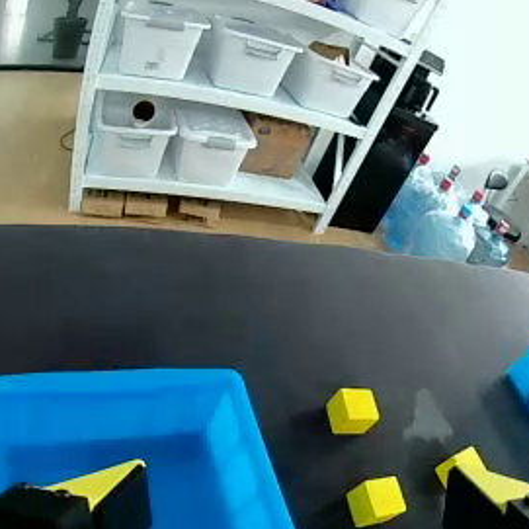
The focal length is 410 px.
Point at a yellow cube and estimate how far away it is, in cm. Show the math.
Pixel: (352, 406)
Edges: (328, 411), (377, 411)
Size in pixels = 377 - 328 = 49 px
Physical size ≈ 4.1 cm
Distance = focal length × physical size / size in pixels = 410 × 4.1 / 49 = 34.3 cm
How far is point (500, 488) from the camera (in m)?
0.090
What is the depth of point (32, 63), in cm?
197.4
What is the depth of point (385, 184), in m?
1.829
